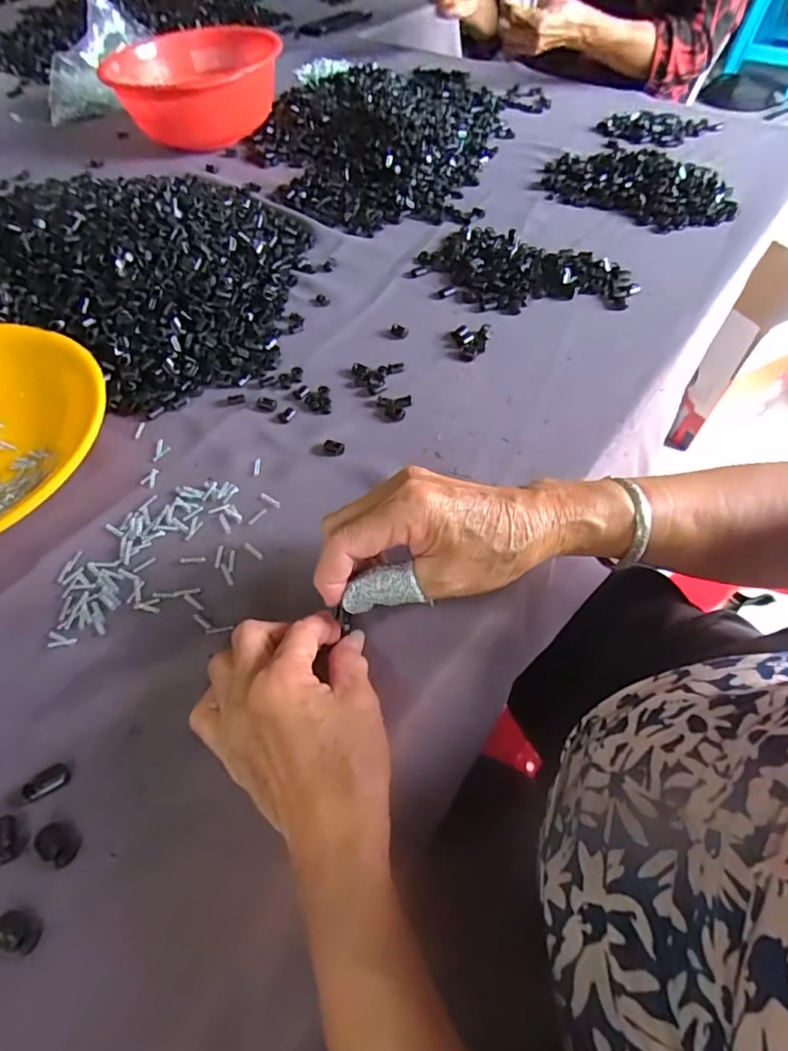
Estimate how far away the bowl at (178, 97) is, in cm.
74.8
